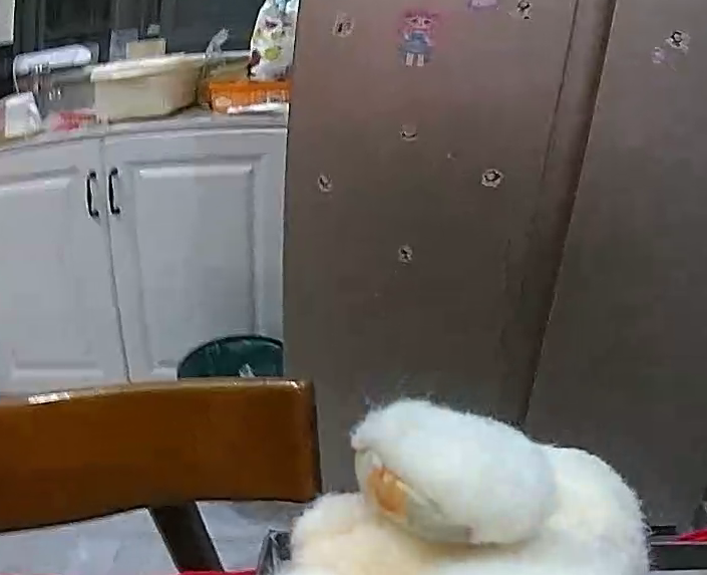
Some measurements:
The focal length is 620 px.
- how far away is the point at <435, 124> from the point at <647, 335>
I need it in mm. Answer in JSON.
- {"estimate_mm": 515}
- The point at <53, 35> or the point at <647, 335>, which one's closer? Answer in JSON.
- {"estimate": "point at <647, 335>"}
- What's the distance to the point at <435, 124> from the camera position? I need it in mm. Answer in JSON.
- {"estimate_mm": 892}
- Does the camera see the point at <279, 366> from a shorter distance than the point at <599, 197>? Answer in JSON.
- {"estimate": false}
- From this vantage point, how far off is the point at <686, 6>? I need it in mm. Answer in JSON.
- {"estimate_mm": 774}
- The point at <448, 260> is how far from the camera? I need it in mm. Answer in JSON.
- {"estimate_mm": 974}
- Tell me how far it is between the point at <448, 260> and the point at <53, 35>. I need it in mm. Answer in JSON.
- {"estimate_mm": 1525}
